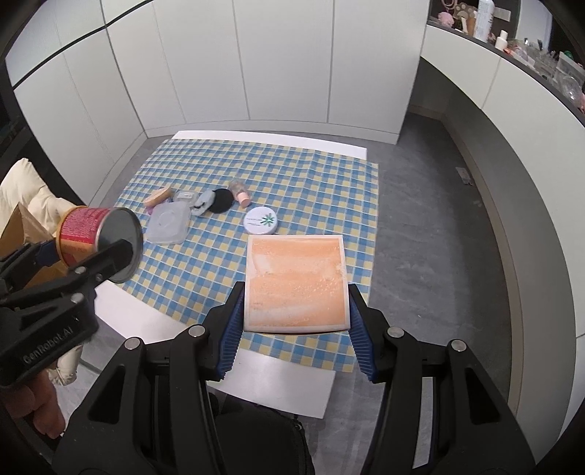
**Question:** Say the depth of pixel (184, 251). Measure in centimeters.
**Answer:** approx. 36.3cm

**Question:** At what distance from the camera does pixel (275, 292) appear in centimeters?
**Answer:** approx. 10.2cm

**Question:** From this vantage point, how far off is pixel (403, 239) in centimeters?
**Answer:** approx. 87.9cm

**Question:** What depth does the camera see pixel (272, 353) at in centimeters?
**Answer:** approx. 27.6cm

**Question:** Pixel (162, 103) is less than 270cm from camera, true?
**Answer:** yes

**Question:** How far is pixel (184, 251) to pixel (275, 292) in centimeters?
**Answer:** approx. 31.9cm

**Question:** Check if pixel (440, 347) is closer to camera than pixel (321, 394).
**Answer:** yes

